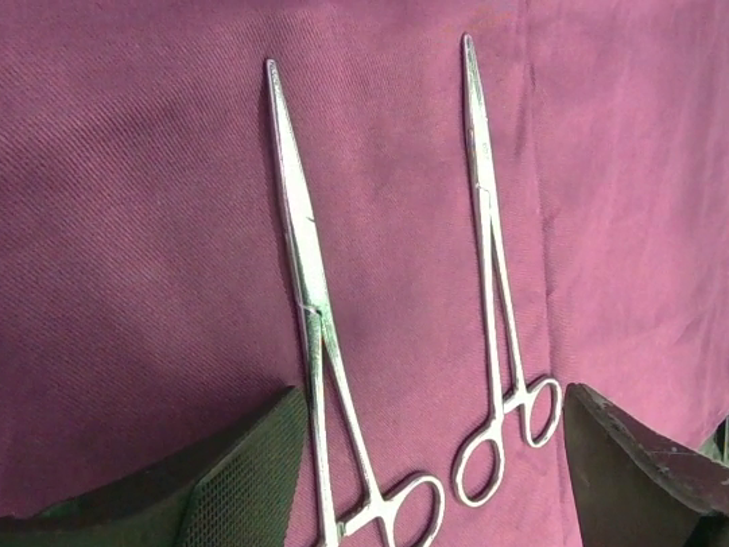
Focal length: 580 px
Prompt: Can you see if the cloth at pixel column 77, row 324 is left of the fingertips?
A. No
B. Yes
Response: B

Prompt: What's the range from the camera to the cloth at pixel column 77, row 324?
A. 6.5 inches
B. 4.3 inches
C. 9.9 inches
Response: B

